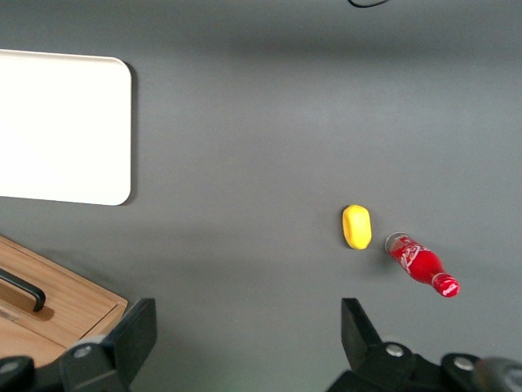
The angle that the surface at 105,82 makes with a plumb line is 89°.
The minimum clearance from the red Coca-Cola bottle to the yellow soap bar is 42 mm.
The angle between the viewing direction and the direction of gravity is 9°.
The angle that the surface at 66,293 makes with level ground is 83°.
